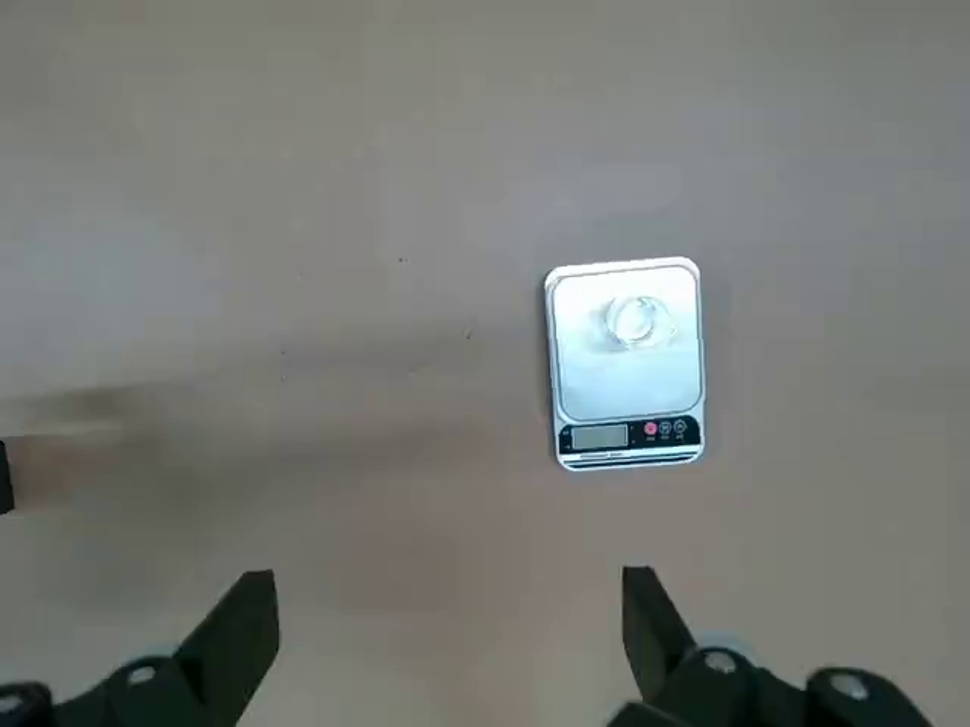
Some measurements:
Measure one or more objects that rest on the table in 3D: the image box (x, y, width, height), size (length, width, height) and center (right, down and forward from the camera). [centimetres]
1. silver digital scale: [546, 257, 159, 213], [20.2, 14.6, 3.5], [13.7, 0.4, 57.1] cm

